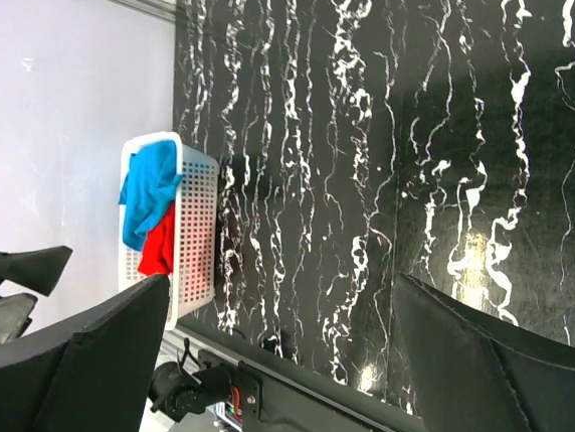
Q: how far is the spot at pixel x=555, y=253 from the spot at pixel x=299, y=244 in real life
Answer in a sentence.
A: The 3D distance between the spot at pixel x=299, y=244 and the spot at pixel x=555, y=253 comes to 0.330 m.
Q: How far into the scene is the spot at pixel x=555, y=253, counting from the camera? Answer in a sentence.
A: The spot at pixel x=555, y=253 lies at roughly 0.352 m from the camera.
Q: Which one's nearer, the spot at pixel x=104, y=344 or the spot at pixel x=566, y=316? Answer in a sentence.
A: The nearer to the camera, of the spot at pixel x=104, y=344 and the spot at pixel x=566, y=316, is the spot at pixel x=104, y=344.
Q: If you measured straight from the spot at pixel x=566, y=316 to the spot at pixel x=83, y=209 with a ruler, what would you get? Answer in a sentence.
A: From the spot at pixel x=566, y=316 to the spot at pixel x=83, y=209 it is 0.843 m.
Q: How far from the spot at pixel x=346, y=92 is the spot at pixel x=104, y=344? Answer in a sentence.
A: The distance from the spot at pixel x=104, y=344 to the spot at pixel x=346, y=92 is 0.495 m.
